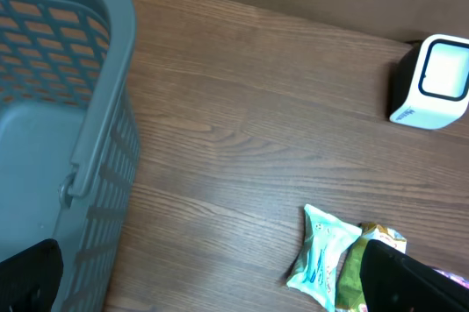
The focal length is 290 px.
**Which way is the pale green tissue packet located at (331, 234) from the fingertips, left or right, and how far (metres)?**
About 0.178m right.

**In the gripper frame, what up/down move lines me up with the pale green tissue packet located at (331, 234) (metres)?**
Move 0.208m down.

